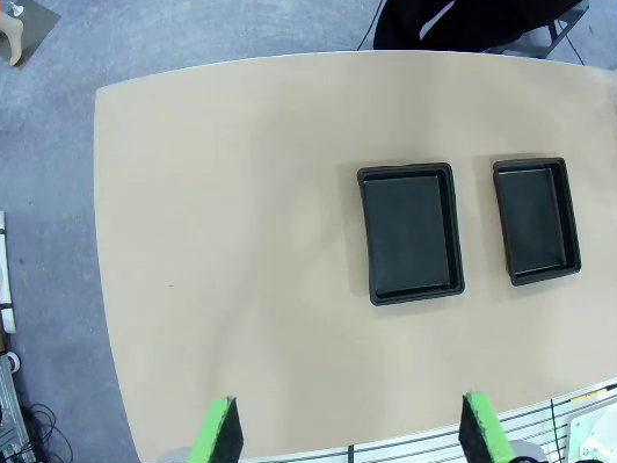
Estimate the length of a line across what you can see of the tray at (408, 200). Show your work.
Actual size ≈ 18.7 cm
Opposite edges: (404, 166), (417, 298)
Size in pixels = √((417 − 404)² + (298 − 166)²) = 133 px
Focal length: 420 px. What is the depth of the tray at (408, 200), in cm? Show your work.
Depth = focal length × actual size ÷ size in pixels = 420 × 18.7 ÷ 133 = 59.1 cm
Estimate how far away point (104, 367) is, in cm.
139.2
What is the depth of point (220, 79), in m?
0.55
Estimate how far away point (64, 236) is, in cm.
132.9
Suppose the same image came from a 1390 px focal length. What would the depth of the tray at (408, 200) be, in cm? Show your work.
Depth = focal length × actual size ÷ size in pixels = 1390 × 18.7 ÷ 133 = 195.4 cm
